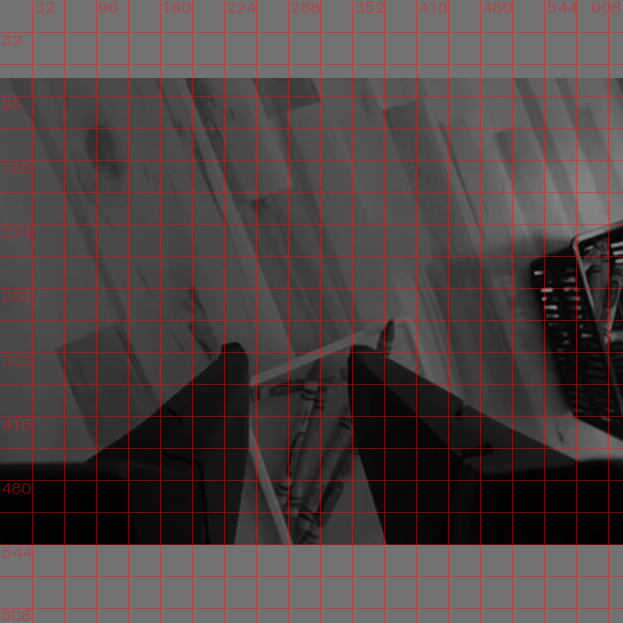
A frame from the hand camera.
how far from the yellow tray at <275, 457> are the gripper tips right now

About 20.3 cm straight-line.

